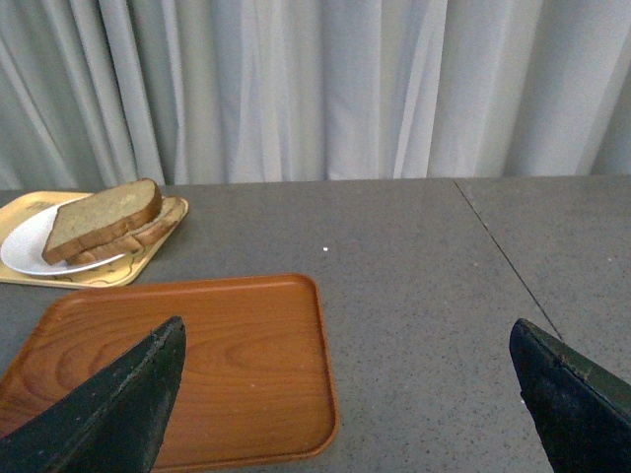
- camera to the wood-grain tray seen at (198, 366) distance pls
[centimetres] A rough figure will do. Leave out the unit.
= 38
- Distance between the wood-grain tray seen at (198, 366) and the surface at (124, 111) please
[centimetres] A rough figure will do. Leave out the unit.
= 48
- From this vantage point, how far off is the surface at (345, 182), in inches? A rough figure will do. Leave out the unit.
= 28
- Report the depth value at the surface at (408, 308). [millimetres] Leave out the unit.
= 440
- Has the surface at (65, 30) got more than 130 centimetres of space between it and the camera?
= No
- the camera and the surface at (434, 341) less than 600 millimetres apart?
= Yes
